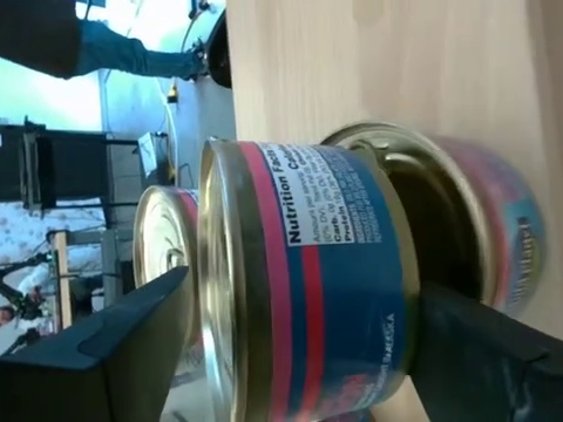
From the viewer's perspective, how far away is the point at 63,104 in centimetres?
359.9

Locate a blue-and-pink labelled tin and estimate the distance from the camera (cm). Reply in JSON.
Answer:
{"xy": [307, 270], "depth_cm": 8.2}

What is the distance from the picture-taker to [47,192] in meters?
2.589

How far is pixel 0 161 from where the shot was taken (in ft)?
7.650

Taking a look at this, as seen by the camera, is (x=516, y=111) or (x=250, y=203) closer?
(x=250, y=203)

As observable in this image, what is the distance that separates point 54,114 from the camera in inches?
140.08

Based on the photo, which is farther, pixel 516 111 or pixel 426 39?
pixel 426 39

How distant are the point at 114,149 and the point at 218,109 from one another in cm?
142.9

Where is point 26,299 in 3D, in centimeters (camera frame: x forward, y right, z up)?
(273.8, -194.1, -67.3)

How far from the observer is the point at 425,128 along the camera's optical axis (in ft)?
0.509

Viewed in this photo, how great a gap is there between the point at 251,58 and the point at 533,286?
21.4 cm

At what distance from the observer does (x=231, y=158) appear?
91mm

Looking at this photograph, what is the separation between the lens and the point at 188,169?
252.3cm

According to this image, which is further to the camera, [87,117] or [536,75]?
[87,117]

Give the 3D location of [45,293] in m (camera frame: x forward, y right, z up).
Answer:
(2.717, -1.776, -0.621)

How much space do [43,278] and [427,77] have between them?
10.809ft

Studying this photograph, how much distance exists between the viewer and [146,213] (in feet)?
0.639

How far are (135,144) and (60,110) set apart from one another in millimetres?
1147

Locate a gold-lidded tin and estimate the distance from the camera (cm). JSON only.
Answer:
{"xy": [162, 251], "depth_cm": 17.6}
